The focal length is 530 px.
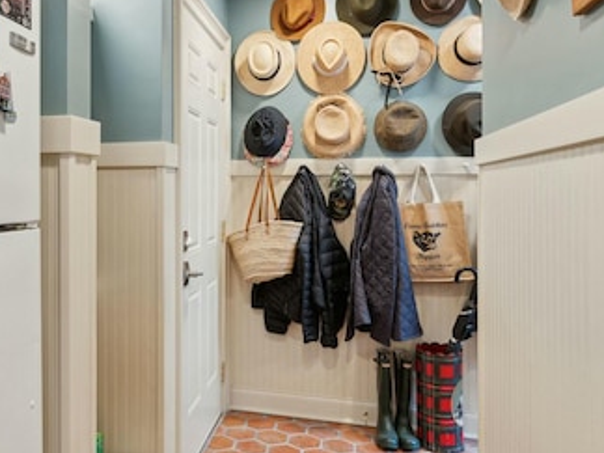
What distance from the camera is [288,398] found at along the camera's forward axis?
3.01 metres

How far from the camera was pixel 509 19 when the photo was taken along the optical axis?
1.67m

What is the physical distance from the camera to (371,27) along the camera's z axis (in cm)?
287

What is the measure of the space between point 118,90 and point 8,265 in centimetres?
114

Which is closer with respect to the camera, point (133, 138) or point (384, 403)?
point (133, 138)

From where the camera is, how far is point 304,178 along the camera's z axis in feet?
9.30

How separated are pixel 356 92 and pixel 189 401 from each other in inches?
69.6

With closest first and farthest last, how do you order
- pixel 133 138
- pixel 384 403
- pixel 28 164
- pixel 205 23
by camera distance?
pixel 28 164, pixel 133 138, pixel 205 23, pixel 384 403

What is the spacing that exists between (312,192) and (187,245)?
828 millimetres

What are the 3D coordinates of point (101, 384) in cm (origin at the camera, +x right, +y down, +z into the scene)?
(-77, 61, 195)

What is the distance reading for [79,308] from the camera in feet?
3.90

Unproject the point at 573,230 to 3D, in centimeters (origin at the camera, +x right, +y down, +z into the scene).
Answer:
(53, 0, 123)

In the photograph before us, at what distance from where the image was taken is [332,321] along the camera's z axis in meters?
2.86

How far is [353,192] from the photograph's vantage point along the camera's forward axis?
2.87 metres

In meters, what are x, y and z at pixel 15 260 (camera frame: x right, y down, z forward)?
(-0.55, 0.07, 0.93)

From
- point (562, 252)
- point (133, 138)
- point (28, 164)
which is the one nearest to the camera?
point (28, 164)

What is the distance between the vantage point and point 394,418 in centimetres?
283

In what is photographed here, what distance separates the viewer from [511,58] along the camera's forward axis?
1.66 meters

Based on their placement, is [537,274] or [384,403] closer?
[537,274]

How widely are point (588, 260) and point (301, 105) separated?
1992 millimetres

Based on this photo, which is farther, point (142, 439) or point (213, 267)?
point (213, 267)

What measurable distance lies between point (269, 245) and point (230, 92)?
888 millimetres

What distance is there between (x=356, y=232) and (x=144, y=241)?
1221mm
